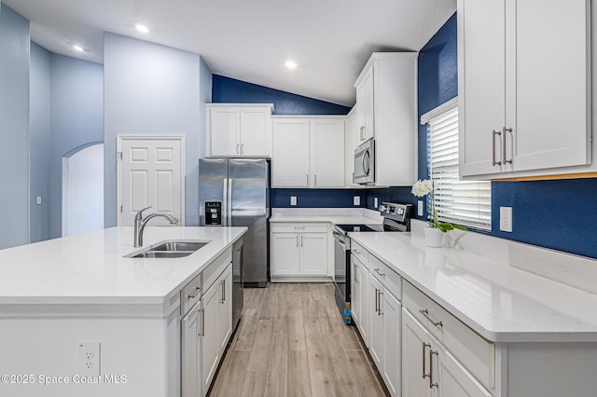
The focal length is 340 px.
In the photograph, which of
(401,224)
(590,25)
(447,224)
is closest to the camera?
(590,25)

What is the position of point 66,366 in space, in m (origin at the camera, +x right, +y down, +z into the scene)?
(-0.88, 0.64, 1.27)

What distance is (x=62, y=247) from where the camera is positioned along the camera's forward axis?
2189 millimetres

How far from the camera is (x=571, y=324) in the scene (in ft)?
3.23

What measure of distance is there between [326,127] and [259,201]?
1.50m

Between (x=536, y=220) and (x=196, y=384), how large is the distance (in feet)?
6.15

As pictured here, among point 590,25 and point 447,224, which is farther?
point 447,224

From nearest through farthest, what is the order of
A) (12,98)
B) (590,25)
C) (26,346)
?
(590,25)
(26,346)
(12,98)

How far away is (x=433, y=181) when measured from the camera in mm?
2494

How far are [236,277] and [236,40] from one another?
103 inches

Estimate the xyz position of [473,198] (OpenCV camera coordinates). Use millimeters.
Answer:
(1134, 3, 2182)

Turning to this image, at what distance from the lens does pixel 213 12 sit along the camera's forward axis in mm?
3285

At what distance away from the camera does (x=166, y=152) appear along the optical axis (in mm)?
4562

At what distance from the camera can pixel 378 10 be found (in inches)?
101

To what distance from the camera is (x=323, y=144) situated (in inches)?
195

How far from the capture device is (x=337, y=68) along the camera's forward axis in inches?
155

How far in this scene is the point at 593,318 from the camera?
102 cm

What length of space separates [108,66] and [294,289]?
386cm

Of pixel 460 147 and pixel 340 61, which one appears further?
pixel 340 61

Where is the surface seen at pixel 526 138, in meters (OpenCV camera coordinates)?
(0.83, -0.22, 1.23)

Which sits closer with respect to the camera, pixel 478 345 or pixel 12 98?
pixel 478 345

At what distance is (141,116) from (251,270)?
2.55 metres

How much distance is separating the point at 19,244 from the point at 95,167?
3.33m
